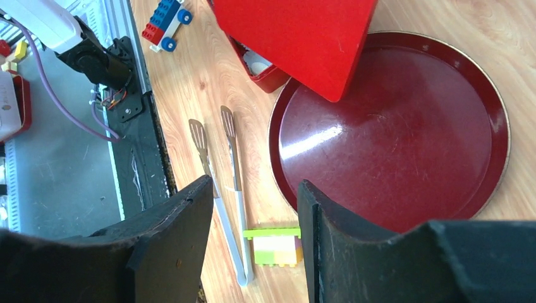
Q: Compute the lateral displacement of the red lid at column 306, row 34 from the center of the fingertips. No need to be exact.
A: Maybe 2 in to the right.
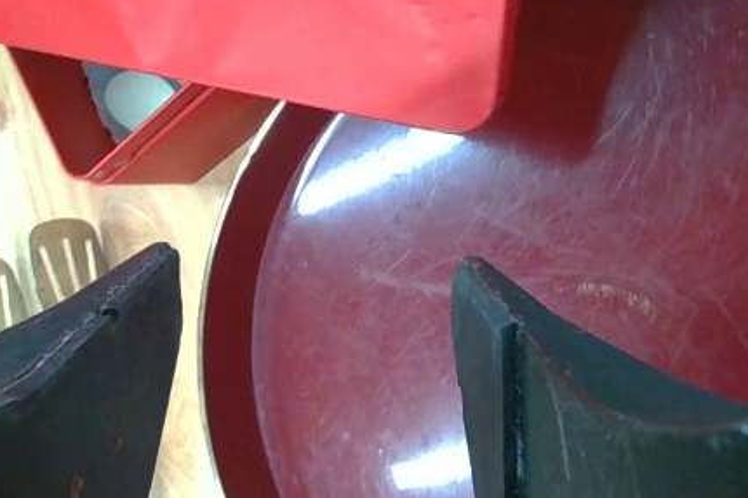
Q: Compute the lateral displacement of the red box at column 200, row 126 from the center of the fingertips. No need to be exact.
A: Maybe 2 in to the left.
